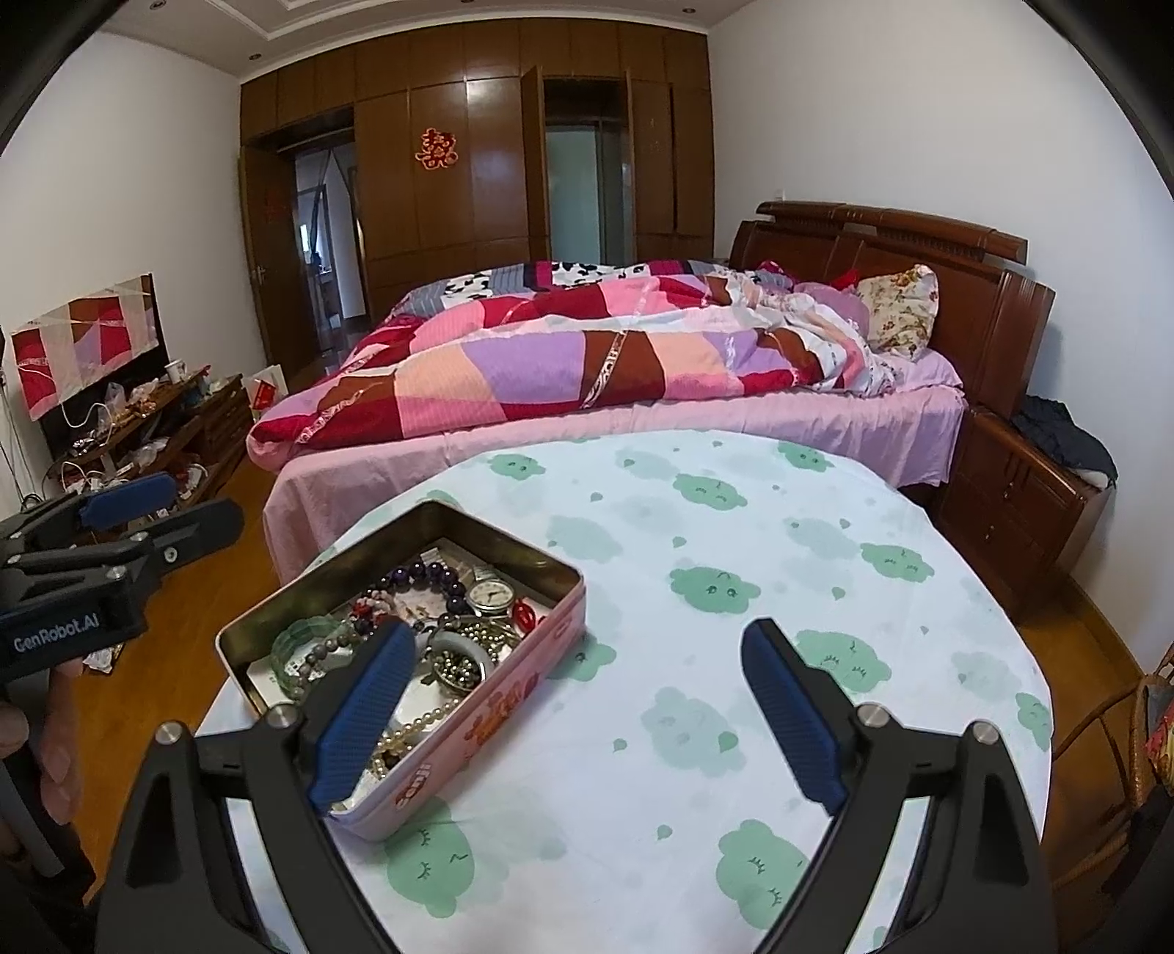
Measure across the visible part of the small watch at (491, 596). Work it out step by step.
Real size ≈ 3.3 cm
Edge pixels: (465, 596), (515, 596)
Apparent size = 515 - 465 = 50 px
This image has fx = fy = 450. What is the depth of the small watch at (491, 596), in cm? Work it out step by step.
Distance from the camera = focal length * real size / apparent size = 450 * 3.3 / 50 = 29.7 cm
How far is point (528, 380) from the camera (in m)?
0.866
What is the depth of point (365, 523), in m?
0.374
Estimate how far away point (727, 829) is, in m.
0.166
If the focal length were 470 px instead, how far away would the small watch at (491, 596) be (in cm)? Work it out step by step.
Distance from the camera = focal length * real size / apparent size = 470 * 3.3 / 50 = 31.0 cm
